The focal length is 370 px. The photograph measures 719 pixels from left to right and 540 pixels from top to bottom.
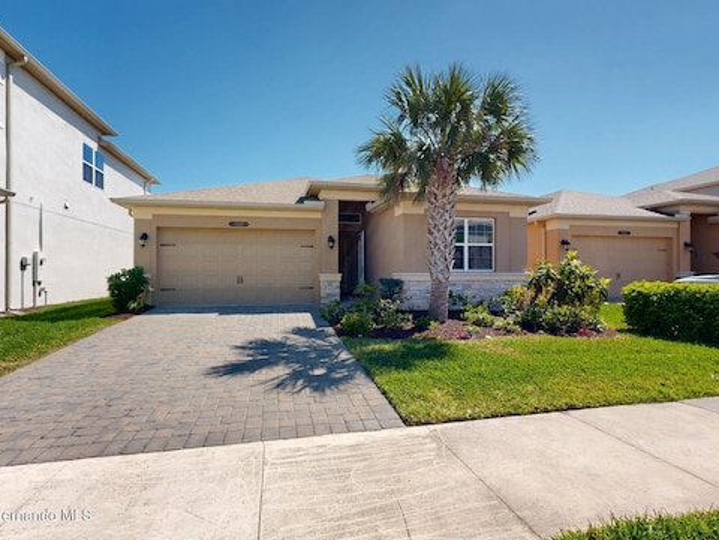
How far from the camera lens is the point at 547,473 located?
3281 millimetres

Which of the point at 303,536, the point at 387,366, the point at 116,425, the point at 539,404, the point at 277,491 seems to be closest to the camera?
the point at 303,536

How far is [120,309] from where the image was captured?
11.2 meters

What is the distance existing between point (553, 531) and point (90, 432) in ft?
14.3

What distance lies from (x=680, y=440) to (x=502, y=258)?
958cm

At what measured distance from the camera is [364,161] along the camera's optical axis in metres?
10.0

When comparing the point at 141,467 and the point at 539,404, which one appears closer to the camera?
the point at 141,467

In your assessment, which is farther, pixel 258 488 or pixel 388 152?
pixel 388 152

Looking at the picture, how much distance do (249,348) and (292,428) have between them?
361 centimetres

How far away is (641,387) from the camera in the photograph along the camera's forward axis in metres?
5.43

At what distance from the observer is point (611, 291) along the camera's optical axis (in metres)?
16.5

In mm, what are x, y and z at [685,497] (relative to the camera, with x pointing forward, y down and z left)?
(3012, 1760, -2519)

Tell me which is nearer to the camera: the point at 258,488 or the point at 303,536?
the point at 303,536

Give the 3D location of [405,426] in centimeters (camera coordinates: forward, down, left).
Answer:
(414, 173, -49)

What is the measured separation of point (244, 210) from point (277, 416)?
9748 mm

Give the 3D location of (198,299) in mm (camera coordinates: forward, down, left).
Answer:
(12830, 1019, 5744)

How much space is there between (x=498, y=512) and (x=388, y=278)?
10176 millimetres

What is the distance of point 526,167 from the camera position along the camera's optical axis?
974 centimetres

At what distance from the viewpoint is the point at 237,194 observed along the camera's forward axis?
13304 millimetres

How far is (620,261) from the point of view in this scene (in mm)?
16492

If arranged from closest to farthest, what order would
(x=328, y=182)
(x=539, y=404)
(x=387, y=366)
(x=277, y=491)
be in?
(x=277, y=491) → (x=539, y=404) → (x=387, y=366) → (x=328, y=182)

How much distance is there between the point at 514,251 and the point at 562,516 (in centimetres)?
1146

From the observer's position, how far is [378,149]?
31.5ft
